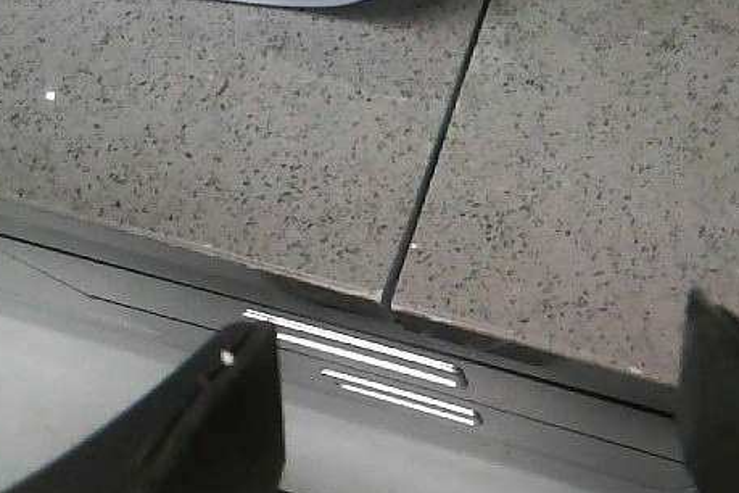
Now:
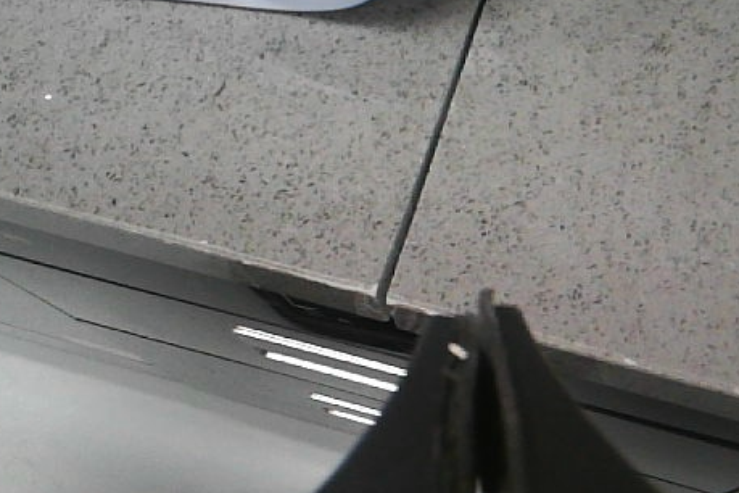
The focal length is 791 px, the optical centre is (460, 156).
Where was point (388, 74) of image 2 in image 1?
[392, 73]
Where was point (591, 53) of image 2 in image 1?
[599, 51]
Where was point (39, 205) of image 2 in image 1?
[43, 208]
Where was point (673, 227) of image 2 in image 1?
[681, 233]
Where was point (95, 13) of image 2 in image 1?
[95, 9]
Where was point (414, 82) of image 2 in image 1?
[419, 82]
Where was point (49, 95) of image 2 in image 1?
[50, 94]
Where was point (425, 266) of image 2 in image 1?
[430, 272]
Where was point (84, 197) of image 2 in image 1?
[88, 199]
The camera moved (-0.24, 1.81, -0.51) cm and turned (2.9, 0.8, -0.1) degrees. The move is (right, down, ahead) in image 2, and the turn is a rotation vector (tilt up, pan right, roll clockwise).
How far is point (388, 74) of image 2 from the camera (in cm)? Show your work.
In image 1: (392, 73)
Lens distortion: small
Corrected for the turn = (392, 73) rotated by (-2.9, -0.8, 0.1) degrees = (381, 113)
Disparity in y = 113 - 74 = 39 px
Pixels from centre = 113 - 156 = -43 px
Depth = (focal length · move down - pixels from centre · move ahead) / disparity = (791 · 1.81 - (-43) · (-0.51)) / 39 = (1431.71 - 21.93) / 39 = 1409.78 / 39 = 36.1 cm
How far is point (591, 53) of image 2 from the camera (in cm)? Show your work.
In image 1: (599, 51)
Lens distortion: small
Corrected for the turn = (599, 51) rotated by (-2.9, -0.8, 0.1) degrees = (587, 92)
Disparity in y = 92 - 53 = 39 px
Pixels from centre = 92 - 156 = -64 px
Depth = (focal length · move down - pixels from centre · move ahead) / disparity = (791 · 1.81 - (-64) · (-0.51)) / 39 = (1431.71 - 32.64) / 39 = 1399.07 / 39 = 35.9 cm
